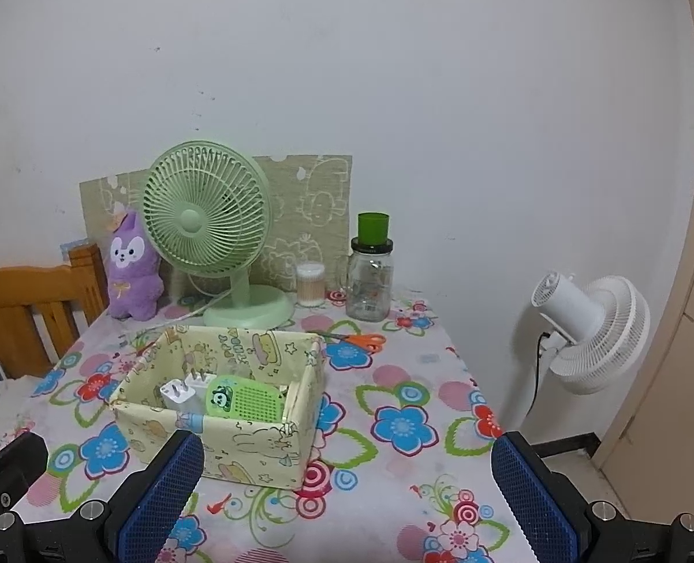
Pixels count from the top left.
For the log: distance between the surface at (649, 335) and the surface at (646, 397)?
(1) 22.4 centimeters
(2) 13.2 centimeters
(3) 7.8 centimeters
1

How far from the camera would you say the surface at (536, 109) is?
(1) 122.6 centimeters
(2) 234.9 centimeters
(3) 33.4 centimeters
(4) 64.0 centimeters
4

what depth is the surface at (440, 66) at
(1) 93.3 centimeters
(2) 38.7 centimeters
(3) 60.1 centimeters
3

the camera and the surface at (84, 121) more than 30 centimeters apart?
(1) Yes
(2) No
1

Is the surface at (428, 428) out past 30 centimeters from the camera?
(1) Yes
(2) No
1

Depth to the surface at (649, 335), please.
(1) 87.6 centimeters
(2) 144.2 centimeters
(3) 53.2 centimeters
1

Where along the depth axis is the surface at (646, 397), counting from the camera?
(1) 40.3 centimeters
(2) 86.7 centimeters
(3) 186.6 centimeters
(4) 401.5 centimeters
2

How far away does the surface at (478, 112) sit from the point where this was shot?
(1) 136.7 centimeters
(2) 64.3 centimeters
(3) 617.0 centimeters
(4) 290.4 centimeters
2

